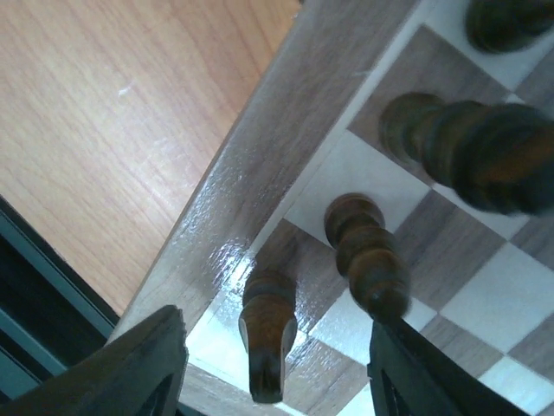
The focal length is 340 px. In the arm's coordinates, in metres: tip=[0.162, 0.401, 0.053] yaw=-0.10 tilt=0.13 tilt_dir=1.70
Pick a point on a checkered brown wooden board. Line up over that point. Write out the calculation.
Checkered brown wooden board: at (481, 266)
Spot straight below the gripper: (281, 327)
Offset right in the image ≈ 0.060 m
Offset up in the image ≈ 0.013 m
Image right, in the arm's axes = (cos(yaw), sin(yaw)) = (cos(-0.10), sin(-0.10)) = (0.995, -0.100)
Image up, in the arm's axes = (-sin(yaw), cos(yaw)) = (0.100, 0.995)
Move = offset right × image right + offset up × image up = 0.060 × (0.995, -0.100) + 0.013 × (0.100, 0.995) = (0.061, 0.007) m
Target = tip + move = (0.162, 0.401) + (0.061, 0.007) = (0.223, 0.408) m
Distance to move = √(0.061² + 0.007²) = 0.061 m
Lined up to begin with (within 0.02 m)? 0.061 ≥ 0.02, so no
